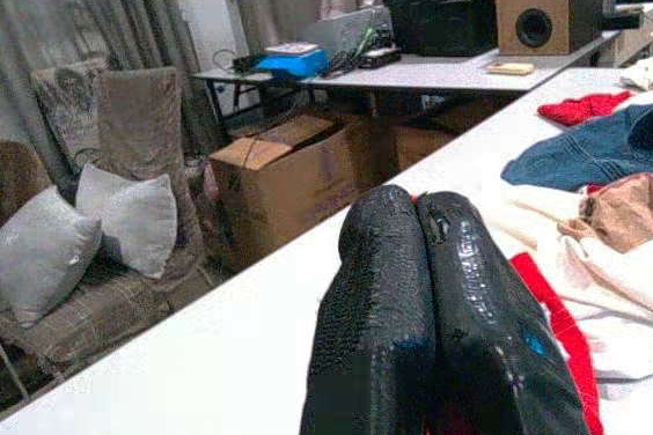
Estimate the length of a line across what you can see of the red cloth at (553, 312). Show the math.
Real size ≈ 14.3 cm
Edge pixels: (527, 254), (599, 413)
Size in the image = √((599 − 527)² + (413 − 254)²) = 175 px
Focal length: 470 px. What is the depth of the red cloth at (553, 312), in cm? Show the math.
Depth = focal length × real size / size in the image = 470 × 14.3 / 175 = 38.4 cm
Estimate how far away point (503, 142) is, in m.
0.816
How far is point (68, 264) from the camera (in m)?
0.978
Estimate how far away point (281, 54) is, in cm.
154.5
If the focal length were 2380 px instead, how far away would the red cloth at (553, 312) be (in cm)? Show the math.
Depth = focal length × real size / size in the image = 2380 × 14.3 / 175 = 194.5 cm
